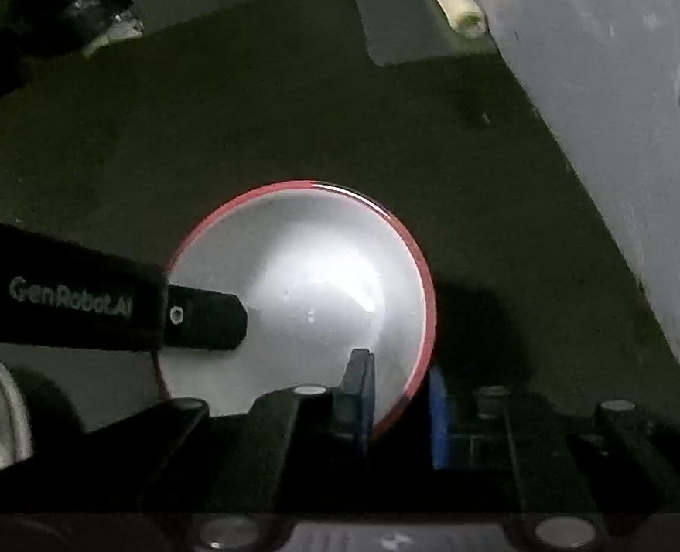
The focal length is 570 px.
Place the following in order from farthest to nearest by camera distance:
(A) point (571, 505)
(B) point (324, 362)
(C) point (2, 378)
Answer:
(C) point (2, 378) → (B) point (324, 362) → (A) point (571, 505)

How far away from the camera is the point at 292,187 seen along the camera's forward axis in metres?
0.172

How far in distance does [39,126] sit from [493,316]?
0.417 m

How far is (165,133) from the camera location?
0.373 meters

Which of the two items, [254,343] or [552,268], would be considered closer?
[254,343]

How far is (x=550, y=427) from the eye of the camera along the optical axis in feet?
0.267

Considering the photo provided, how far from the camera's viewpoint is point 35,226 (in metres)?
0.347

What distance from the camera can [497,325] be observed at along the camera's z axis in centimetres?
22.3

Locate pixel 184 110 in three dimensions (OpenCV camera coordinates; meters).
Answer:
(-0.112, -0.114, 0.385)

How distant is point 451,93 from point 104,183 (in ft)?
0.757

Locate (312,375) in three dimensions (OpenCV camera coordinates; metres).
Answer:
(-0.009, 0.032, 0.181)

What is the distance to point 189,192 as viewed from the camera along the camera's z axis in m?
0.324

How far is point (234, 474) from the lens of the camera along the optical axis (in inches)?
2.83

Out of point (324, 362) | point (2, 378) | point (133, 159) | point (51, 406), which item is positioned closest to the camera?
point (324, 362)

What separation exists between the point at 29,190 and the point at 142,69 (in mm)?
146

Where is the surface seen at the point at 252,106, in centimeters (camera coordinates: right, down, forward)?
(-5.9, -11.1, 36.7)

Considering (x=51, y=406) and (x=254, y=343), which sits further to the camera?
(x=51, y=406)

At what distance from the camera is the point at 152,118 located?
0.390 meters

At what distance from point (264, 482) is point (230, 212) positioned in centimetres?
11.9

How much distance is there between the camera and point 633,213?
21.0 cm

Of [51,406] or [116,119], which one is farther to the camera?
[116,119]

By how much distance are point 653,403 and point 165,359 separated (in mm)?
169

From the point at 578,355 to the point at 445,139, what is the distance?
5.69 inches
